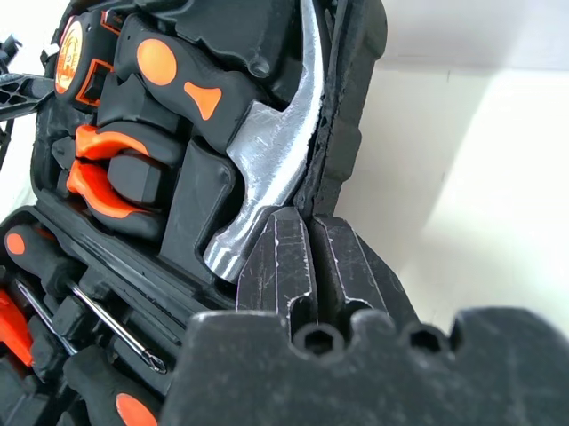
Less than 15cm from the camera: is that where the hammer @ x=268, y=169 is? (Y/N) Y
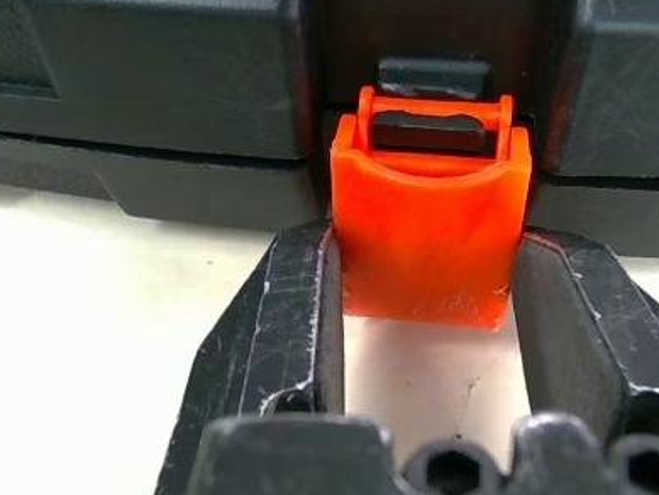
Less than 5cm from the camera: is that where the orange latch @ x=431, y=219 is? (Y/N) N
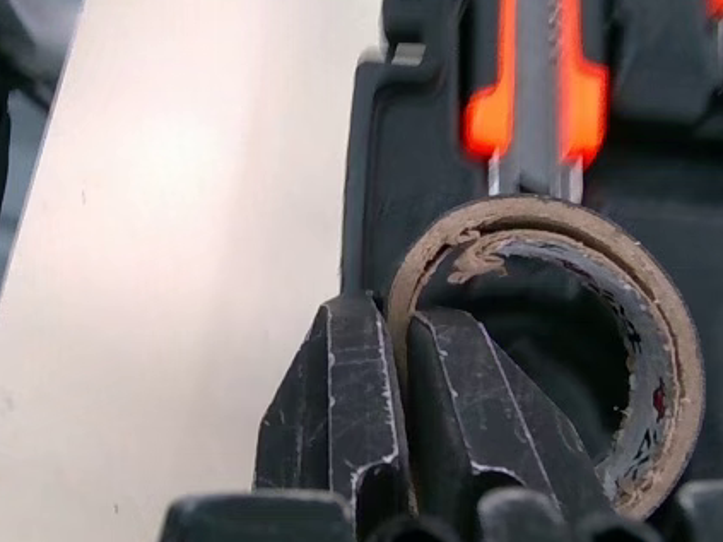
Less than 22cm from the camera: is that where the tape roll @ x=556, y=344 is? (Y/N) Y
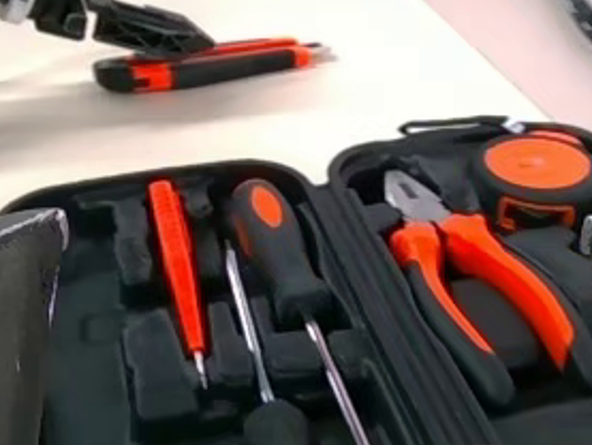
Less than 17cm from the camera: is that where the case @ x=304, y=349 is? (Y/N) N
